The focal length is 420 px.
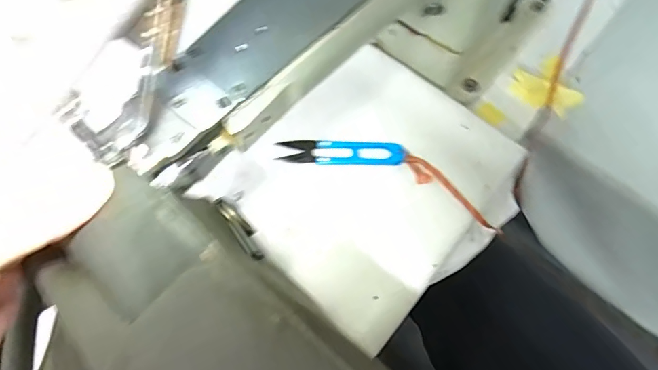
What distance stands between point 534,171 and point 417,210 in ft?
1.339

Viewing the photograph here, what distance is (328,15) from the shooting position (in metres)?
0.227

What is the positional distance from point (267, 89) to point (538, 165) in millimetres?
536

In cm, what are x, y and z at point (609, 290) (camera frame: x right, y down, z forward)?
(50.2, 18.9, 75.3)

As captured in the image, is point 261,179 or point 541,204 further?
point 541,204

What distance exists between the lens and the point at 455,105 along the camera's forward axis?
35.8 cm

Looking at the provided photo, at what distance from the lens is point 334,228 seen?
0.318 metres

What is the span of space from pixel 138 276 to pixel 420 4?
25.6 cm

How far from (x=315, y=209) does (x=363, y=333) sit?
3.82 inches

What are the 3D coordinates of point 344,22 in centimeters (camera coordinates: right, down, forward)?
(0.8, -8.9, 22.9)

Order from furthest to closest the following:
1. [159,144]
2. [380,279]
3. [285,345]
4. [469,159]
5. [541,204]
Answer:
[541,204]
[469,159]
[380,279]
[159,144]
[285,345]

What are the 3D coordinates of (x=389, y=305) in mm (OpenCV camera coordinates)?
(43, 86, 299)

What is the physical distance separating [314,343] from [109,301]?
0.273ft

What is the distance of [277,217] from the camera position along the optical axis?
0.323 m

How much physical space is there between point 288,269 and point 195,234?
13.6 cm

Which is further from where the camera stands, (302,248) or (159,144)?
(302,248)

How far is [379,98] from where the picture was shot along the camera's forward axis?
1.187 feet

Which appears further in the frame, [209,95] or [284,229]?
[284,229]

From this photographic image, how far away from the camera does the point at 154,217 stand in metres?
0.180

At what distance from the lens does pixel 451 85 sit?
0.381 m

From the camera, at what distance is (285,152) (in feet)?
1.126

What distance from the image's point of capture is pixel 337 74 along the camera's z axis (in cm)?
36.9

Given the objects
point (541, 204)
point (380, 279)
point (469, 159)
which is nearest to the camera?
point (380, 279)
